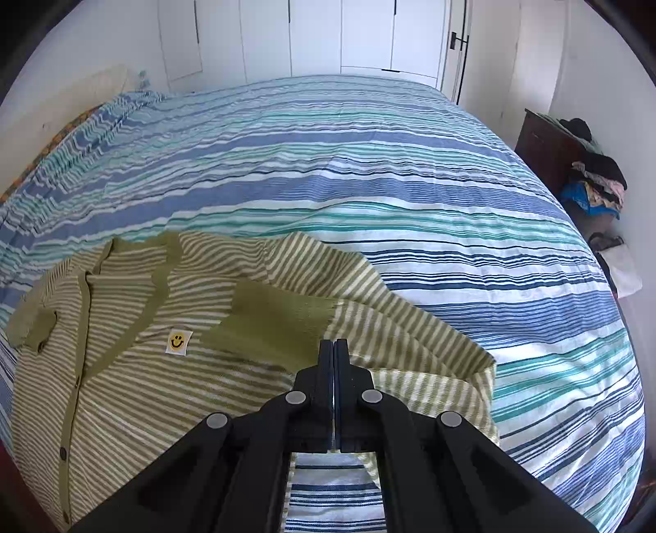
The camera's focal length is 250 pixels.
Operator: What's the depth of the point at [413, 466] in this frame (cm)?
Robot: Estimated at 4.7 cm.
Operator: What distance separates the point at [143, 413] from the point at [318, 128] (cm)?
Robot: The distance is about 53.4 cm.
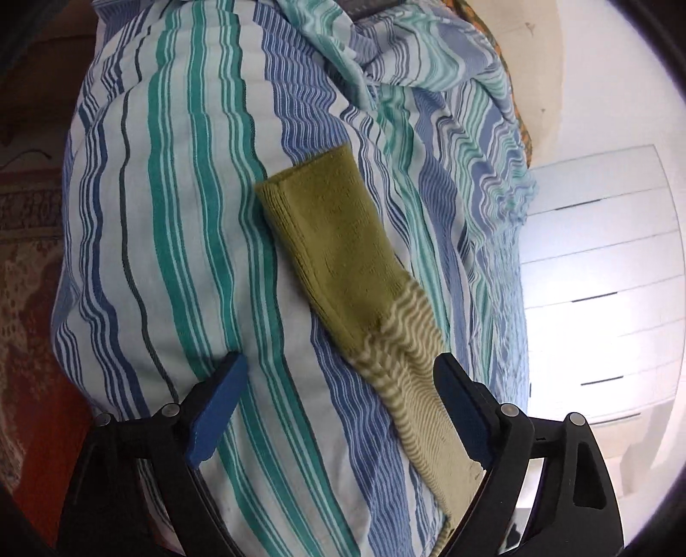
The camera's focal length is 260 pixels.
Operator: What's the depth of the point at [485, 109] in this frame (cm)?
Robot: Estimated at 31.0 cm.
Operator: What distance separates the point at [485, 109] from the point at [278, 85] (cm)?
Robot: The distance is about 37.7 cm.
